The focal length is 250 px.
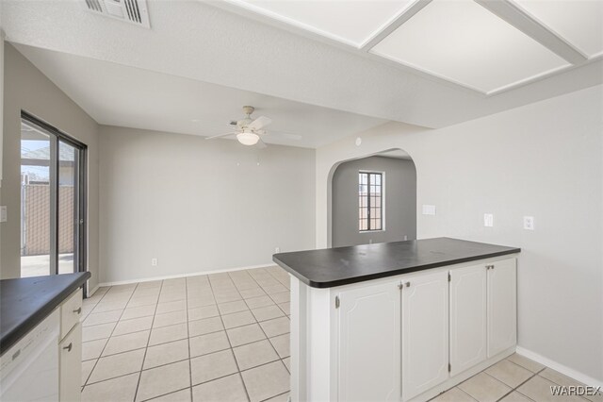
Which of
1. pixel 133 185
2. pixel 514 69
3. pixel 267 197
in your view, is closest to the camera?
pixel 514 69

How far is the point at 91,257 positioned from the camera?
11.6 ft

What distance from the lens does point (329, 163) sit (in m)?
5.11

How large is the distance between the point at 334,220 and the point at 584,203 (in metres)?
4.15

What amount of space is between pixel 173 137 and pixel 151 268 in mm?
2271

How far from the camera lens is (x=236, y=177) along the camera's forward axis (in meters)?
4.74

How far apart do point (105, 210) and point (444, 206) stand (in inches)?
192

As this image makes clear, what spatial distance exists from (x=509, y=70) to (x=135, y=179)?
15.8 feet

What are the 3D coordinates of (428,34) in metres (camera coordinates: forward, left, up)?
(1.29, -0.67, 0.88)

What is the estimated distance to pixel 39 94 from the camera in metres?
2.22

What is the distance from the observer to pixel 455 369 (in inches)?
71.0

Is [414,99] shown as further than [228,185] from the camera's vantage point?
No

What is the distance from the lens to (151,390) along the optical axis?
1.78 m

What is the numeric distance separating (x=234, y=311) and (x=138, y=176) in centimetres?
276

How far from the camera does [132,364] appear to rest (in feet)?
6.75

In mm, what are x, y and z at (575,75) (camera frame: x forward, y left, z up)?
(1702, -1899, 873)

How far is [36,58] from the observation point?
2012 millimetres

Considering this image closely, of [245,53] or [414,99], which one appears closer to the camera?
[245,53]

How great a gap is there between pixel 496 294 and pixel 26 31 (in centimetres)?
359

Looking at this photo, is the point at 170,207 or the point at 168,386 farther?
the point at 170,207

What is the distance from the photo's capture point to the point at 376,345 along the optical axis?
4.75 ft

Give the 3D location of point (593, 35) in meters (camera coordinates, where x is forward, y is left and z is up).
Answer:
(1.29, -1.54, 0.87)

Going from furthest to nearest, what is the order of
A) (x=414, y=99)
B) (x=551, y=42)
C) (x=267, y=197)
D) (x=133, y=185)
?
1. (x=267, y=197)
2. (x=133, y=185)
3. (x=414, y=99)
4. (x=551, y=42)
